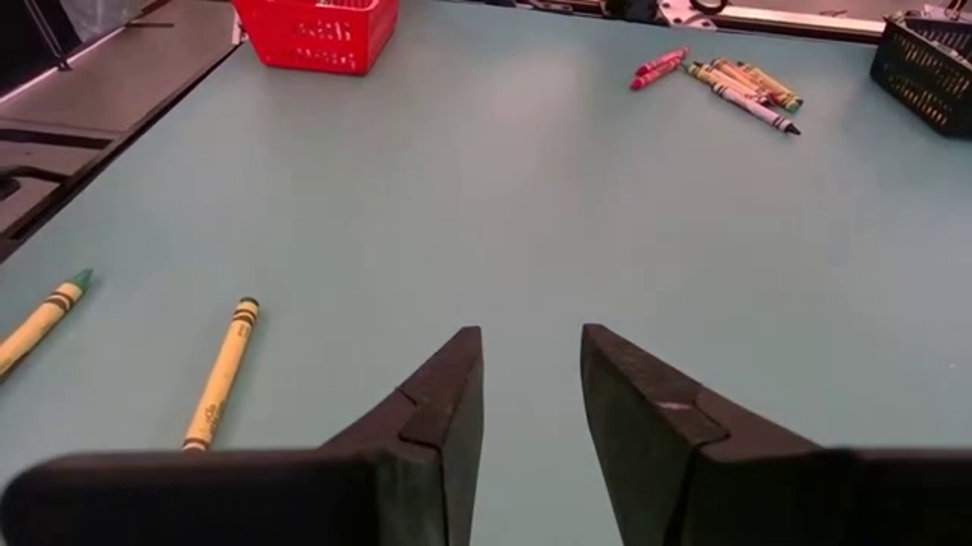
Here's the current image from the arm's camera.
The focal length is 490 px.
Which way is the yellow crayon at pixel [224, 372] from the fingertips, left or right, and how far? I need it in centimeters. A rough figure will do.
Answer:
11 centimeters left
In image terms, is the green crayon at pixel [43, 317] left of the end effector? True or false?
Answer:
true
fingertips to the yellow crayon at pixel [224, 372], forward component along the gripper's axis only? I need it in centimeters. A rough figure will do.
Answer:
around 7 centimeters
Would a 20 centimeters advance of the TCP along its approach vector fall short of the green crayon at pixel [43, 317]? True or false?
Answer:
false
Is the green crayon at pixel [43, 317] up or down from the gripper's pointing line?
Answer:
down
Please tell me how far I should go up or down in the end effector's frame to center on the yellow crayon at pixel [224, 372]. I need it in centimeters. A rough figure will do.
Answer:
5 centimeters down
